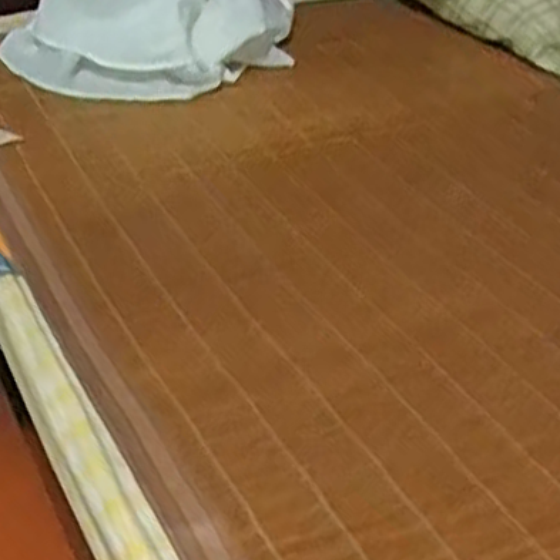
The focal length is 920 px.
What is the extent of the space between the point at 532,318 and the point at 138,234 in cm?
35.1

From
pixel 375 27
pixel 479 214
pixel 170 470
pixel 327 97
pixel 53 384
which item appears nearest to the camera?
pixel 170 470

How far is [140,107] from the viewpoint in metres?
1.07

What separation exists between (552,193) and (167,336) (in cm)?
43.5

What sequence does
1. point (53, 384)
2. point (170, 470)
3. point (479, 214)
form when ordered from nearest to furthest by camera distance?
point (170, 470) → point (53, 384) → point (479, 214)

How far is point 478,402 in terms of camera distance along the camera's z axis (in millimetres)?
685

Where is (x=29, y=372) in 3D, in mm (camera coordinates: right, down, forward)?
(-194, 72, 699)

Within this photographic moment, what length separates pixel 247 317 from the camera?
745 millimetres

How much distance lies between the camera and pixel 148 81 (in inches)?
42.73

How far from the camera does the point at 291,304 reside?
2.511ft

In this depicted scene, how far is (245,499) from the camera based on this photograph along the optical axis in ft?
1.91

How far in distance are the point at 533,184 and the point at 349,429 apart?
16.21 inches

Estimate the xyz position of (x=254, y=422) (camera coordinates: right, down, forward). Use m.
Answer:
(-0.018, 0.100, 0.641)

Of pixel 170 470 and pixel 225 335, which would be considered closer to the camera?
pixel 170 470

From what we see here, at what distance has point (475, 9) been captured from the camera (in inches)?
49.79

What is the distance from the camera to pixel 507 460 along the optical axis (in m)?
0.63

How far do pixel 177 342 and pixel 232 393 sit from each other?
74mm

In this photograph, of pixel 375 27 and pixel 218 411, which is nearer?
pixel 218 411

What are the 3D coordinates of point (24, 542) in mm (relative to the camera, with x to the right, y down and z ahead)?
(-321, 330, 1126)

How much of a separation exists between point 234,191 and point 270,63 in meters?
0.31

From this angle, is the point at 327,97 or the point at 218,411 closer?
the point at 218,411

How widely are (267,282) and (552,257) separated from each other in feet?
0.85

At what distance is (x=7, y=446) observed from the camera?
1.24 m
